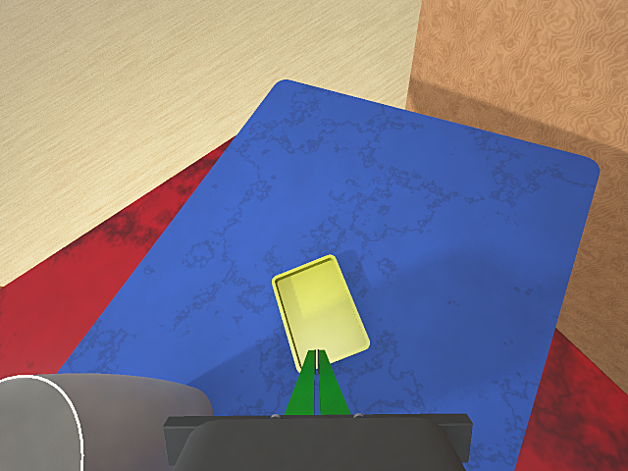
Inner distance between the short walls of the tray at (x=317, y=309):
0.083 metres
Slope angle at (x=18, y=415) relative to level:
86 degrees
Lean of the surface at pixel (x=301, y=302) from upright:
90 degrees
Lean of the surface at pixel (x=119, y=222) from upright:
90 degrees
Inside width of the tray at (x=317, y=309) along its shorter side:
0.059 metres
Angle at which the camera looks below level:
65 degrees
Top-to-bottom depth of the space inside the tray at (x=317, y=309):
0.008 metres
